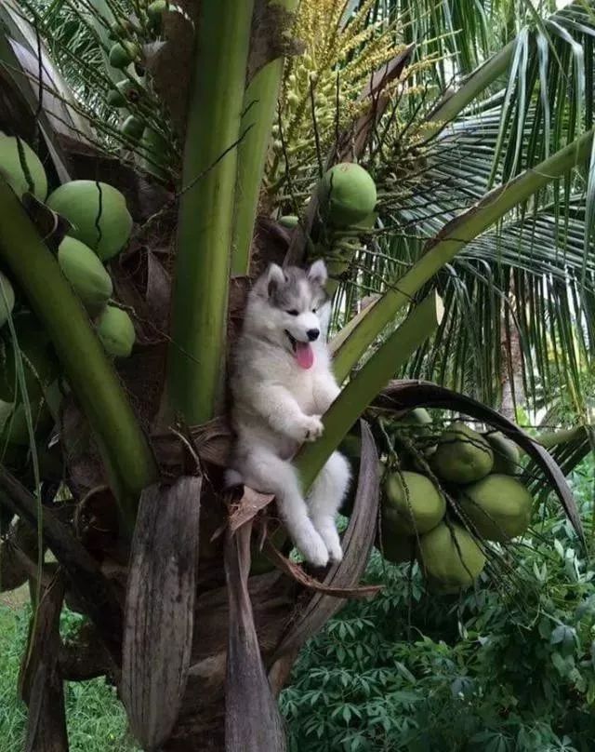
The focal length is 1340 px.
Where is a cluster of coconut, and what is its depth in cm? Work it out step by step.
Position in the image: (453, 503)
Edge pixels: (419, 561), (499, 433)
Apparent size = √((499 - 419)² + (561 - 433)²) = 151 px
Physical size ≈ 35.3 cm
Depth = focal length × physical size / apparent size = 1340 × 35.3 / 151 = 313.3 cm
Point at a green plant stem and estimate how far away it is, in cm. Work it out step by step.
Position in the image: (369, 384)
Edge pixels: (300, 477), (438, 297)
Apparent size = √((438 - 300)² + (477 - 297)²) = 227 px
Physical size ≈ 45.3 cm
Depth = focal length × physical size / apparent size = 1340 × 45.3 / 227 = 267.4 cm
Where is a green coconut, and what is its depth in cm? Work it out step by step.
Position in the image: (94, 215)
Edge pixels: (60, 185), (125, 244)
Apparent size = √((125 - 60)² + (244 - 185)²) = 88 px
Physical size ≈ 16.1 cm
Depth = focal length × physical size / apparent size = 1340 × 16.1 / 88 = 245.2 cm
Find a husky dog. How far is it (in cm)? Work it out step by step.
Position in the image: (288, 403)
Edge pixels: (277, 266), (308, 559)
Apparent size = √((308 - 277)² + (559 - 266)²) = 295 px
Physical size ≈ 64.9 cm
Depth = focal length × physical size / apparent size = 1340 × 64.9 / 295 = 294.8 cm
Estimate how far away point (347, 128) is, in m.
3.01
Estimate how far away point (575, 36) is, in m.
3.36
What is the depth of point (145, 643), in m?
2.60
